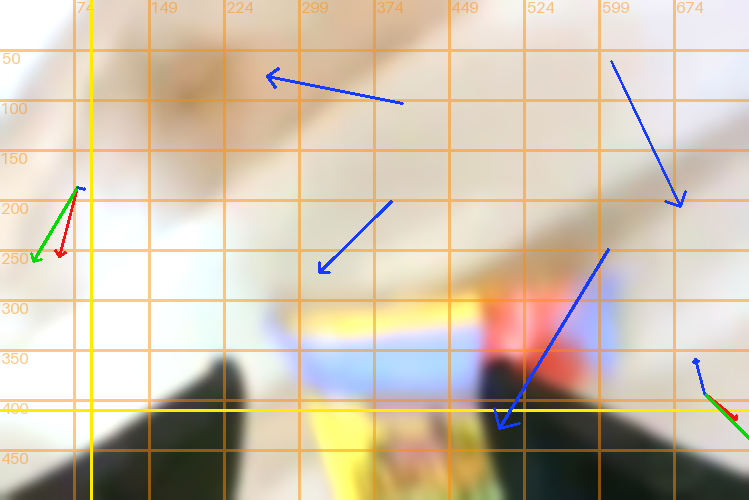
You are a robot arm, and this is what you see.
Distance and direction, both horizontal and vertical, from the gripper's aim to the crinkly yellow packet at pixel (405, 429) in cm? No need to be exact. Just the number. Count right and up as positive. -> [1, -2]
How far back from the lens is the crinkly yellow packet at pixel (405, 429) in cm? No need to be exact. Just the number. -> 14
